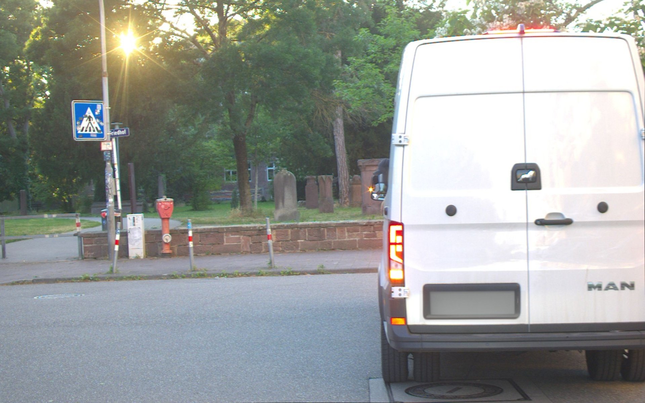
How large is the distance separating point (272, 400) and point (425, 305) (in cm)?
136

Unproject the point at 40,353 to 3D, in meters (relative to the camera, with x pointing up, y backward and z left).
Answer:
(-1.52, -11.32, 2.75)

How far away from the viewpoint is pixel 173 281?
800 inches

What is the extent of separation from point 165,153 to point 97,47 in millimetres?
32959

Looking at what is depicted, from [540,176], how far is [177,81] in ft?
111

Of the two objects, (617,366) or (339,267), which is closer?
(617,366)

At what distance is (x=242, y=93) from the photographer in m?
44.6

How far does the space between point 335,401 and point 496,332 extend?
4.37 ft

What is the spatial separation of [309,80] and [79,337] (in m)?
27.7

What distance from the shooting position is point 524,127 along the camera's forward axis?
25.3 ft

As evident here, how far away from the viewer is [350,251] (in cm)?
2400

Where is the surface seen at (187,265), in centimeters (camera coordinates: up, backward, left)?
(-132, -2253, 260)

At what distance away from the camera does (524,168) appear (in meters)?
7.70

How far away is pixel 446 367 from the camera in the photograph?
8.57 m

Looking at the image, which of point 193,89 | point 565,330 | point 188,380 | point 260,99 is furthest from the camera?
point 260,99

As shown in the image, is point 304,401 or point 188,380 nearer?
point 304,401

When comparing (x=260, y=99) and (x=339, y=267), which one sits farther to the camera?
(x=260, y=99)

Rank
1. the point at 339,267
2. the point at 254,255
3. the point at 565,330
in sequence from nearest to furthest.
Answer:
1. the point at 565,330
2. the point at 339,267
3. the point at 254,255

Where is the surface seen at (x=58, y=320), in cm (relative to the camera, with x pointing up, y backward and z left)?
(-153, -1435, 326)

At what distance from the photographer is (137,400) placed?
8.46 meters

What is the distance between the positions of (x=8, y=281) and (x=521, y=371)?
14.4m

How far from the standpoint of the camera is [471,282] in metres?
7.71

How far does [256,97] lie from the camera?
159ft
